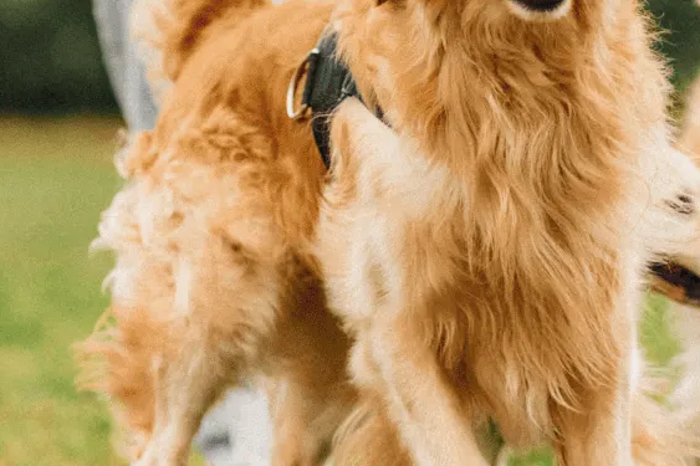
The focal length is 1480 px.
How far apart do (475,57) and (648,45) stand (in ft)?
1.27

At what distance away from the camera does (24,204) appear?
582 inches

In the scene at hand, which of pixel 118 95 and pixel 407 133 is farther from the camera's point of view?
pixel 118 95

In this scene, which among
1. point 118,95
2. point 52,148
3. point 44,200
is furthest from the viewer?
point 52,148

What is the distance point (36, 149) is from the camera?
21469mm

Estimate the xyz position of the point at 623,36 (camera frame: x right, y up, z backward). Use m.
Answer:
(0.53, 0.38, -2.83)

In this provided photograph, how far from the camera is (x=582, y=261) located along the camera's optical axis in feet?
9.34

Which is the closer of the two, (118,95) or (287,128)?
(287,128)

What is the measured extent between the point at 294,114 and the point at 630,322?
2.73 feet

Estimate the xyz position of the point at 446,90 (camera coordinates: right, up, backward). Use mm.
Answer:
(182, 269, -2767)

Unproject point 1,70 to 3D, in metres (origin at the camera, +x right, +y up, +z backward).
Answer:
(-4.86, 2.29, -21.03)

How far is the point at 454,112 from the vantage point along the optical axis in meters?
2.77

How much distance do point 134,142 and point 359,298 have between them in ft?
3.21

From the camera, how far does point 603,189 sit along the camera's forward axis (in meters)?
2.83

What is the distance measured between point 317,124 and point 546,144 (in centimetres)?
54

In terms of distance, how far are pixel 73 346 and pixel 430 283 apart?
123cm

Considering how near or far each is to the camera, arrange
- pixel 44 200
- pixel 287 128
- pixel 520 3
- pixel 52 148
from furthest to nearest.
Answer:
pixel 52 148 → pixel 44 200 → pixel 287 128 → pixel 520 3

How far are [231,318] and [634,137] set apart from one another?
101 cm

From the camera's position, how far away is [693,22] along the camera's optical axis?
226 inches

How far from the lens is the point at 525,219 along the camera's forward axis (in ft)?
9.18

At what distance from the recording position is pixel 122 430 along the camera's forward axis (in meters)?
3.61

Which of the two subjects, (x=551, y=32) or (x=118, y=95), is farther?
(x=118, y=95)

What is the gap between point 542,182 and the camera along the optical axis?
2.80m
